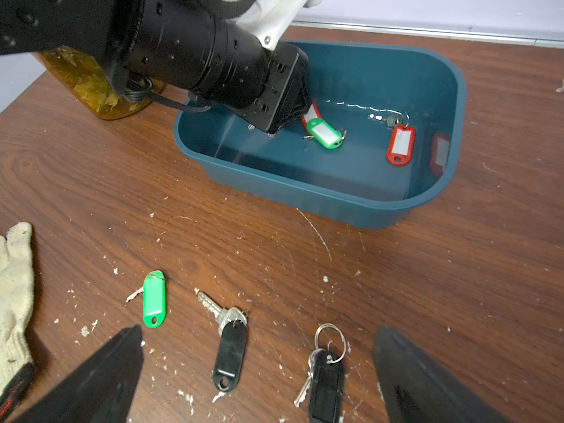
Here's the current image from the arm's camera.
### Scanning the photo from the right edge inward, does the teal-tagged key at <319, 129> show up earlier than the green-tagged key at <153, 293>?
Yes

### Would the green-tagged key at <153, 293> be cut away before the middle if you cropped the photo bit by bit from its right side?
No

